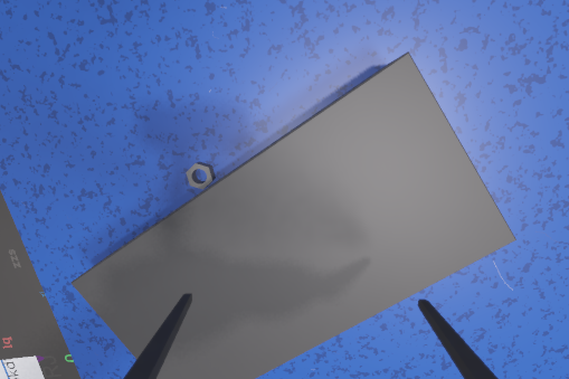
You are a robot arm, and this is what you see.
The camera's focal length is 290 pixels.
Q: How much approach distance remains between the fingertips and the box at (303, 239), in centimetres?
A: around 4.7cm
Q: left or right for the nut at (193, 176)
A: left
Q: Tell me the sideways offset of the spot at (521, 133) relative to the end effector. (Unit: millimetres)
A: right by 142mm
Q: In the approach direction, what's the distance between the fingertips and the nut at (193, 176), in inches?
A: around 3.3in
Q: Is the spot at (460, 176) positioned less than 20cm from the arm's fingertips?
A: yes
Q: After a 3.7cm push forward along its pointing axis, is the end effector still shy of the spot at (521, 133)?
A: yes
